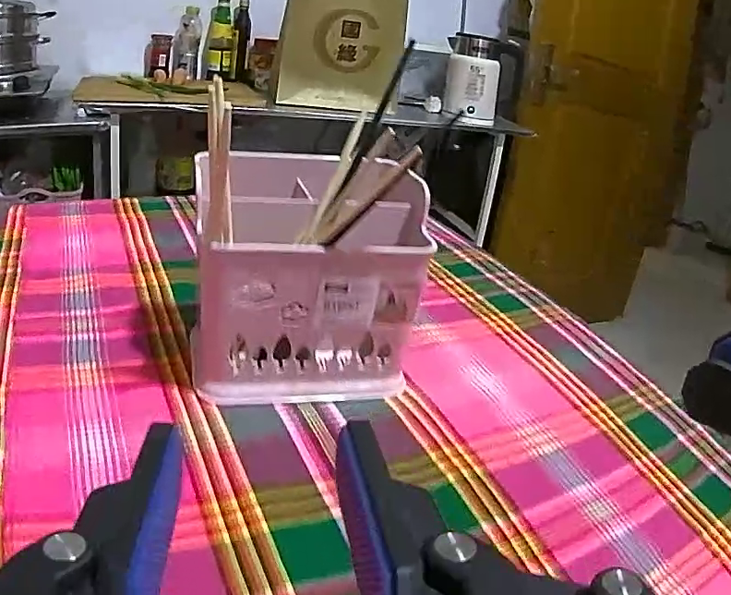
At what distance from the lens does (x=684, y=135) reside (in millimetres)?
2967

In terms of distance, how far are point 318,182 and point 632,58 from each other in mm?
1719

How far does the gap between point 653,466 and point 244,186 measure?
35.8cm

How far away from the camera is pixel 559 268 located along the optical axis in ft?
6.27

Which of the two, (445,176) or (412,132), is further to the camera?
(445,176)

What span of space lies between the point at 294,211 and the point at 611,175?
177.7 cm

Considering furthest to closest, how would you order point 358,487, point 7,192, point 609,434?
point 7,192, point 609,434, point 358,487

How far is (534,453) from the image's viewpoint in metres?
0.36

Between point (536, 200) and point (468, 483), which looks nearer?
point (468, 483)

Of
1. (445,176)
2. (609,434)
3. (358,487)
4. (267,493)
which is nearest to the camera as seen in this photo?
(358,487)

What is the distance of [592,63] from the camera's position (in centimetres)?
157.8

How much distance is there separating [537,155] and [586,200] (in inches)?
12.48

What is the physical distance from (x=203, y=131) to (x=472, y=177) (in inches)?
31.69

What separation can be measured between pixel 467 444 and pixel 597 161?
65.82 inches

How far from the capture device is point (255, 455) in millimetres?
317

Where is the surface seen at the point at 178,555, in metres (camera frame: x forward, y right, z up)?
(0.244, -0.086, -0.126)

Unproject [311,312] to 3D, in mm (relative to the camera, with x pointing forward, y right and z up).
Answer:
(344, -33, -9)

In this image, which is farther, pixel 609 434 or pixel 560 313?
pixel 560 313

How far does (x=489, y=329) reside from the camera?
50.0 centimetres

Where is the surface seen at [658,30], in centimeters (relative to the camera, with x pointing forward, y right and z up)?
(163.8, 106.8, 89.6)

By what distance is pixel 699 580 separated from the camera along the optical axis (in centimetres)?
27.3

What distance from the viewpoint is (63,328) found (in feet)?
1.27

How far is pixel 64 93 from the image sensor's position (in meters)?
1.23
